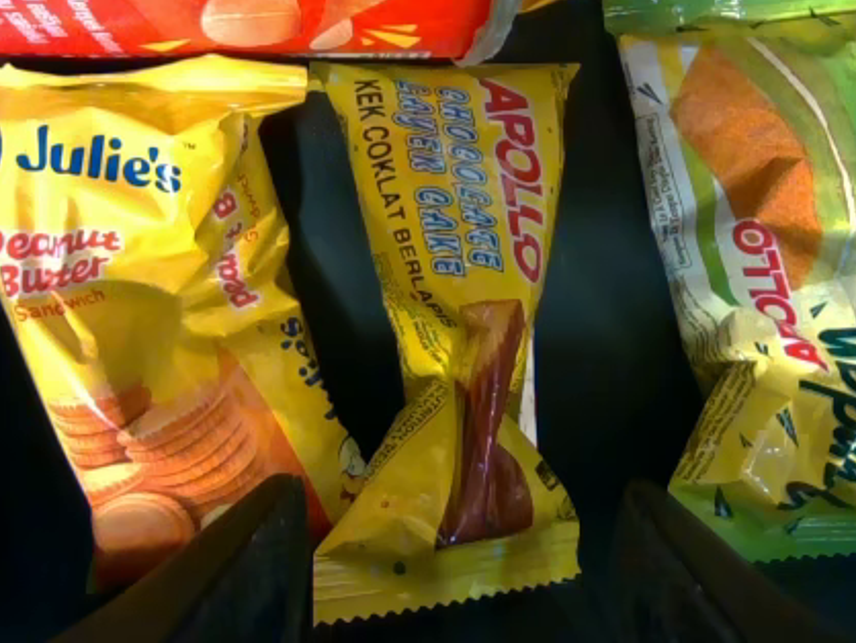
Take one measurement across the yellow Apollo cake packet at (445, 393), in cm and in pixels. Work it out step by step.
Physical size: about 9.0 cm
Endpoints: (445, 70), (445, 603)
Apparent size = 603 - 70 = 533 px
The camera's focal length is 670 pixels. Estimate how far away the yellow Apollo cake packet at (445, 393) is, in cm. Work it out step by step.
Depth = focal length * physical size / apparent size = 670 * 9.0 / 533 = 11.3 cm
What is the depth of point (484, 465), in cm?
11.0
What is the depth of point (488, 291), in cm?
11.1
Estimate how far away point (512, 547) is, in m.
0.112
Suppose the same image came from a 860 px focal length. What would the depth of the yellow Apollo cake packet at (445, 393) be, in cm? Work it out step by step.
Depth = focal length * physical size / apparent size = 860 * 9.0 / 533 = 14.5 cm
